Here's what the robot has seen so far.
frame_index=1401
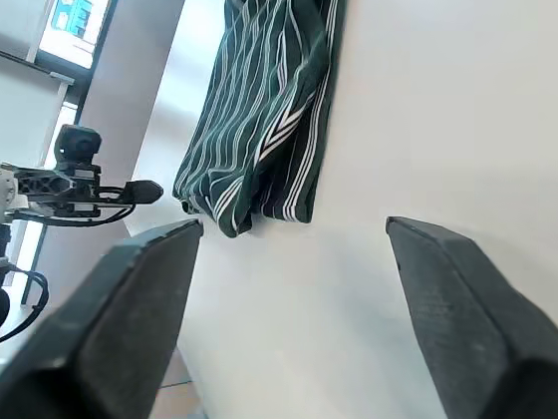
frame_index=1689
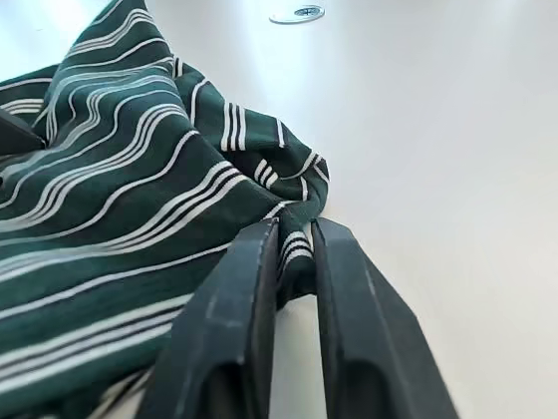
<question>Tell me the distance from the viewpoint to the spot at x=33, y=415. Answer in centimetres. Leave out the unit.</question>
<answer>9.4</answer>
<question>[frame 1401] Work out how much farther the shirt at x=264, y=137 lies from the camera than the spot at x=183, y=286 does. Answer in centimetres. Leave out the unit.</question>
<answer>10.5</answer>
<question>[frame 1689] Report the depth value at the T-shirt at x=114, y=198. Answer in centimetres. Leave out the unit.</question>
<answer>13.5</answer>
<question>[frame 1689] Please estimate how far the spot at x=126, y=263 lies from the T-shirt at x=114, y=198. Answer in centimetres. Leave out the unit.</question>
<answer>3.4</answer>
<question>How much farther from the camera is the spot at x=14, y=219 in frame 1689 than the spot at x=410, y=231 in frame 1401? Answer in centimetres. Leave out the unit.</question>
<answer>5.9</answer>
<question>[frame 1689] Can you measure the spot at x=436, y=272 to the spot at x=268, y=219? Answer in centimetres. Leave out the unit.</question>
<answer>6.5</answer>
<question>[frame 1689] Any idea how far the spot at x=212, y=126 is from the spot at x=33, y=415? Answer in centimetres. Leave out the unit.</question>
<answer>12.7</answer>
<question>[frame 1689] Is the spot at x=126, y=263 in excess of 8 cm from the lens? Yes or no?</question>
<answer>yes</answer>
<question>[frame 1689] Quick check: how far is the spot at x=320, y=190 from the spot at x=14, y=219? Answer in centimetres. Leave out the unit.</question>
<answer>14.4</answer>
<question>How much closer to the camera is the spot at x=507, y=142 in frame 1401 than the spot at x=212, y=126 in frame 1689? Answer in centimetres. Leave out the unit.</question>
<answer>5.9</answer>
